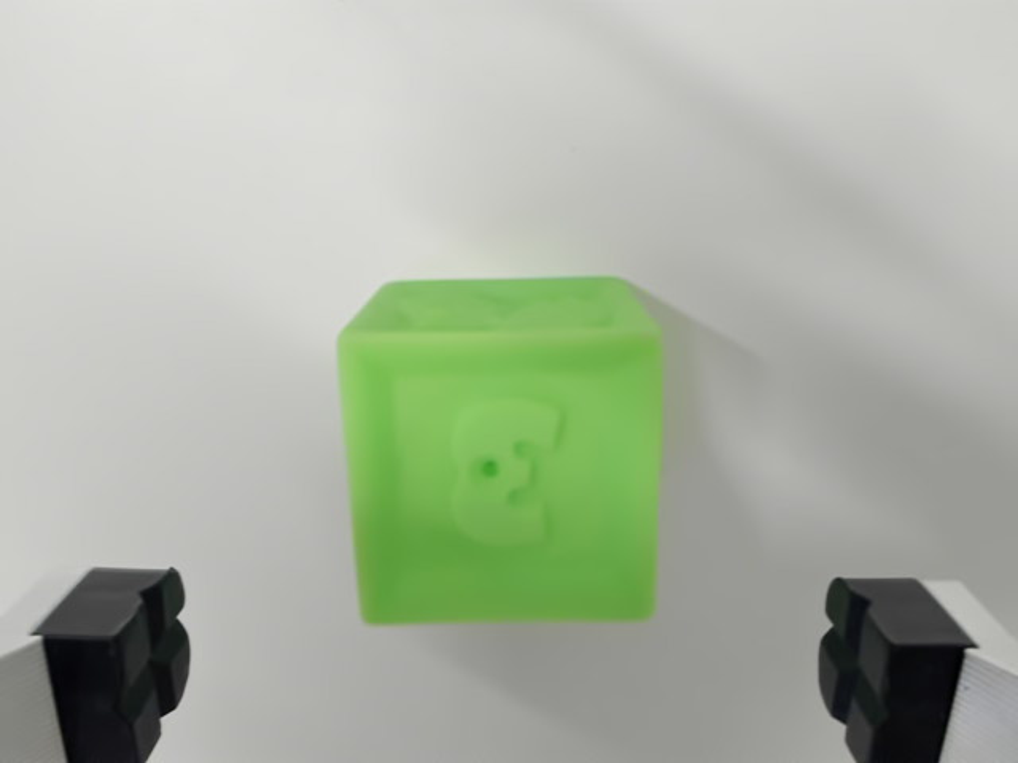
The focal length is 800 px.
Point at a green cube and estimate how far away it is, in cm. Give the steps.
Location: (503, 398)
Edge pixels: (347, 452), (660, 448)
Apparent size = √((660 − 347)² + (452 − 448)²) = 313 px
Real size ≈ 5.3 cm
Distance = focal length × real size / apparent size = 800 × 5.3 / 313 = 13.5 cm
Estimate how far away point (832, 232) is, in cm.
17.8
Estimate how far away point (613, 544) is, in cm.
14.1
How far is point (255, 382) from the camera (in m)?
0.19
